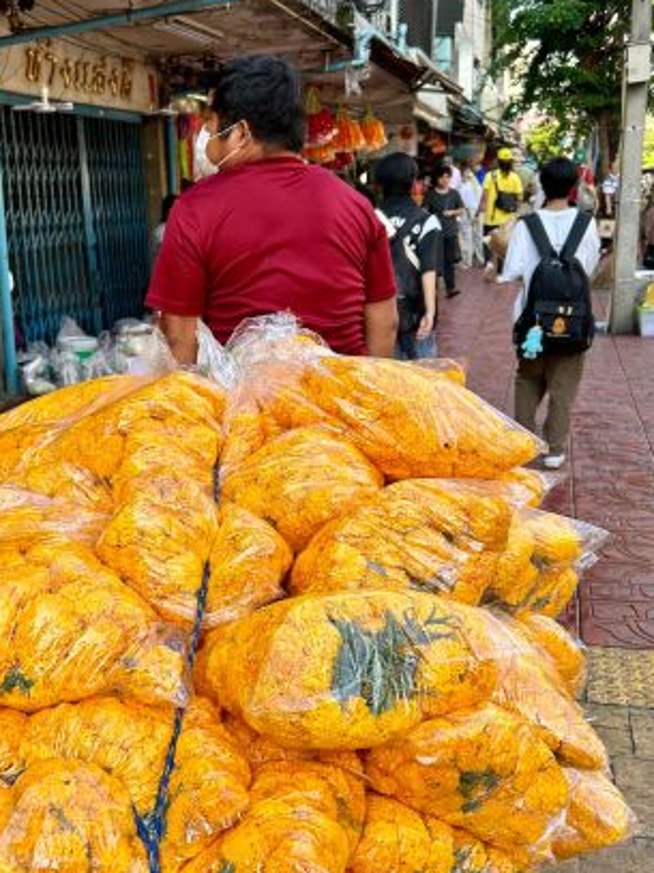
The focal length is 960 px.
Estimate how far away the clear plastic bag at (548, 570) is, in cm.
205.1
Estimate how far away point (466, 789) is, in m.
1.581
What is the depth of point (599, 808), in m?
1.848
